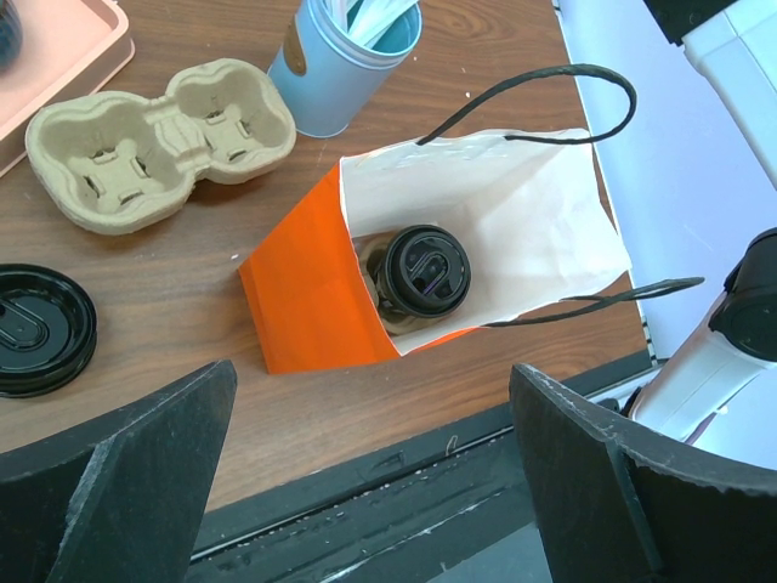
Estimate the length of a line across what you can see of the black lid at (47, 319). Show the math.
Physical size ≈ 9.1 cm
Edges: (47, 269), (47, 391)
Size in the image = 391 - 269 = 122 px
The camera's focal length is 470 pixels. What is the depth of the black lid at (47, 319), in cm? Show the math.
Distance = focal length × physical size / size in the image = 470 × 9.1 / 122 = 35.1 cm
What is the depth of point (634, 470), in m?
0.074
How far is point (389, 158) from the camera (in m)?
0.287
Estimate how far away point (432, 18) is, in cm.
68.1
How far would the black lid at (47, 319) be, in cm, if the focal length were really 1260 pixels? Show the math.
Distance = focal length × physical size / size in the image = 1260 × 9.1 / 122 = 94.0 cm
